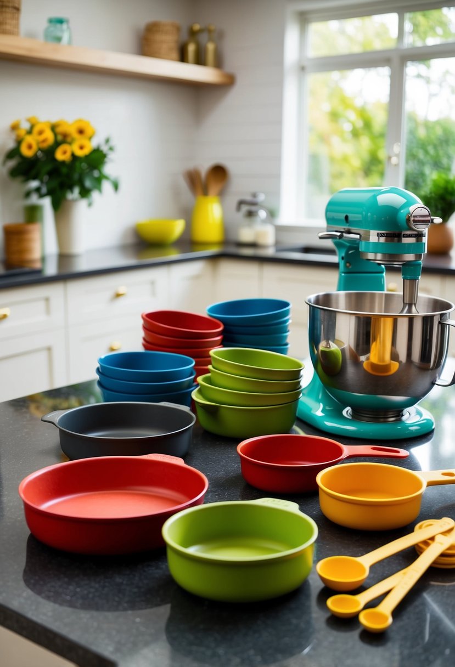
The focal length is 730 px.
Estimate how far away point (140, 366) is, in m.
1.361
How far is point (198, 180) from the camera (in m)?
4.164
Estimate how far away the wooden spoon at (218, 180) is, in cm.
418.4
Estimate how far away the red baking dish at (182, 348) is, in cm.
142.5
